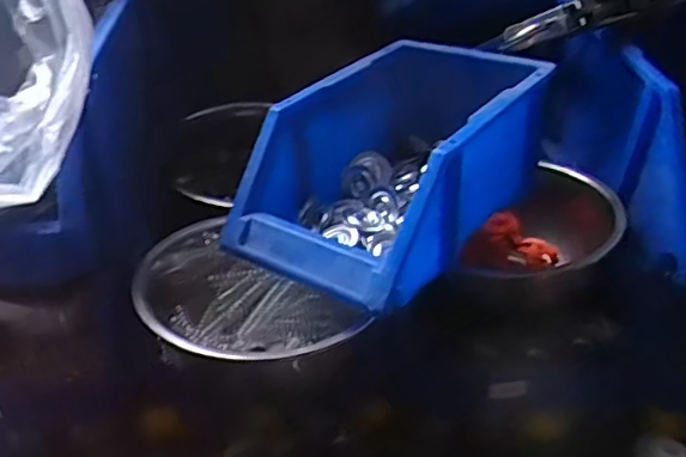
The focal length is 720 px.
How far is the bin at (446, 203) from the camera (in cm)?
55.7
